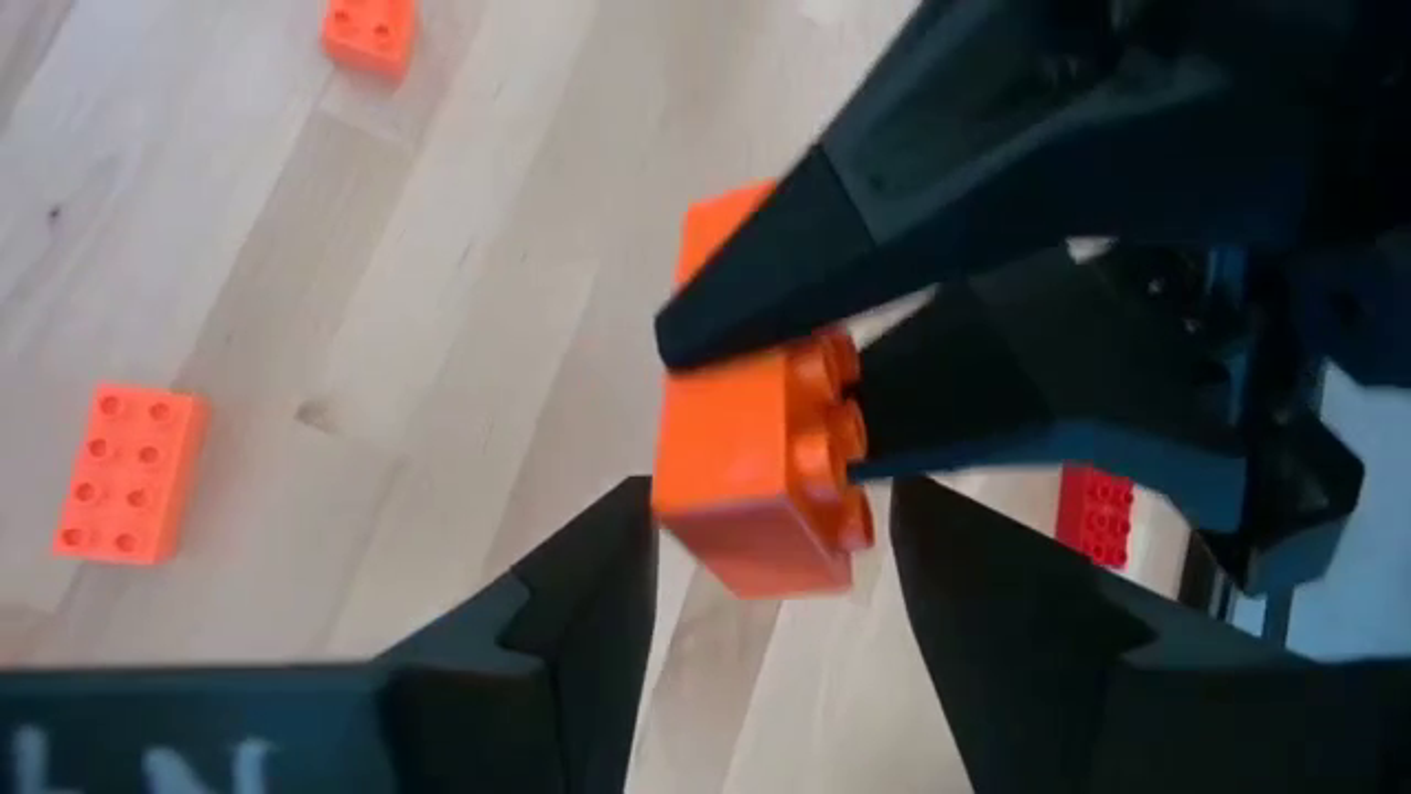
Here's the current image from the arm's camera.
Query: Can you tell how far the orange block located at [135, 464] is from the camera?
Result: approximately 10.4 in
